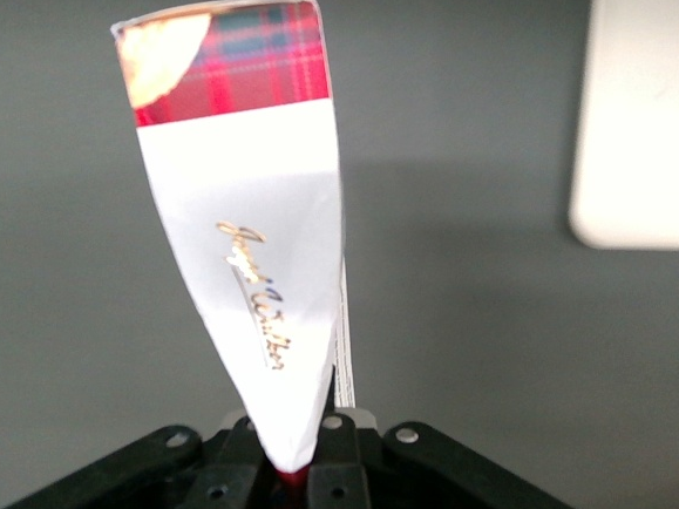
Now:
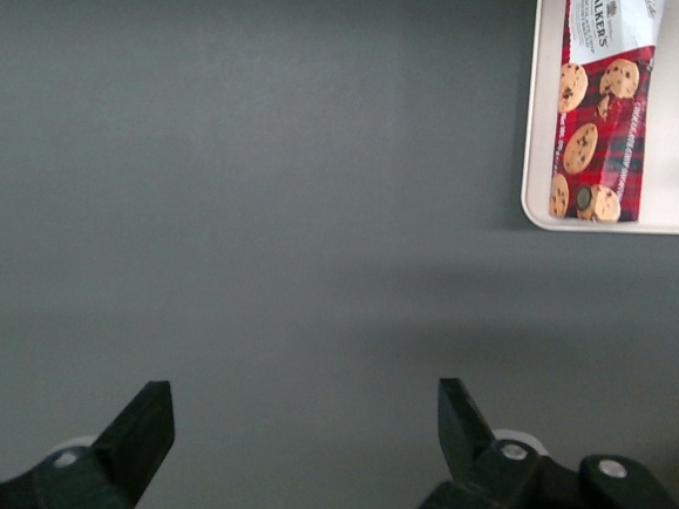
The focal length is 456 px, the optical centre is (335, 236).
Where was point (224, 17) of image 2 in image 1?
hidden
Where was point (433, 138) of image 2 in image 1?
[475, 145]
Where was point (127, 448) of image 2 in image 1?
on the gripper
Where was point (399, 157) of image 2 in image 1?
[436, 167]
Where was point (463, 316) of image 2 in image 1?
[507, 340]
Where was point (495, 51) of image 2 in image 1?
[548, 43]
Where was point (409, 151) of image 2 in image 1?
[448, 160]
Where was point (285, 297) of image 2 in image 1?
hidden
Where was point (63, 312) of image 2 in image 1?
[64, 343]
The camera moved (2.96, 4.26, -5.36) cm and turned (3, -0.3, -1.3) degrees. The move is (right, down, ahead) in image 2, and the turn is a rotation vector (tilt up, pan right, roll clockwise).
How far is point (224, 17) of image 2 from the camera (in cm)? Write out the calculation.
Same point in image 1: hidden, so can't triangulate
Depth ≈ 46.0 cm
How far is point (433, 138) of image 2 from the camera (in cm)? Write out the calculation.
Same point in image 1: (475, 145)
Lens distortion: small
With the camera's turn undone = (475, 145) rotated by (-3, 0.3, 1.3) degrees = (478, 173)
Shift in x = 478 - 433 = 45 px
Pixels from centre = 478 - 335 = 143 px
Depth = (focal length × move right - pixels from centre × move ahead) / shift = (456 × 2.96 - 143 × (-5.36)) / 45 = (1349.76 - (-766.48)) / 45 = 2116.24 / 45 = 47.0 cm
